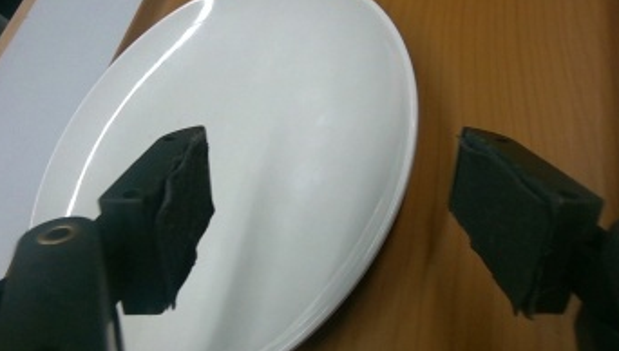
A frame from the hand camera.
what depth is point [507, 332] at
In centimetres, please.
11.5cm.
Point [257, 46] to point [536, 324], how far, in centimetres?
17.3cm.
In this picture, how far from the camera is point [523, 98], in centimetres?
14.2cm.
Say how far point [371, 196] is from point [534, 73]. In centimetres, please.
7.5cm.
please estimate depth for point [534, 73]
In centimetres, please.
14.5cm.
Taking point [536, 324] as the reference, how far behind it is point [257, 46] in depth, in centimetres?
9.5cm.
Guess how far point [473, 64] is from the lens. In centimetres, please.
15.7cm.
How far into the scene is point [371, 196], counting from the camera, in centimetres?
14.8cm.
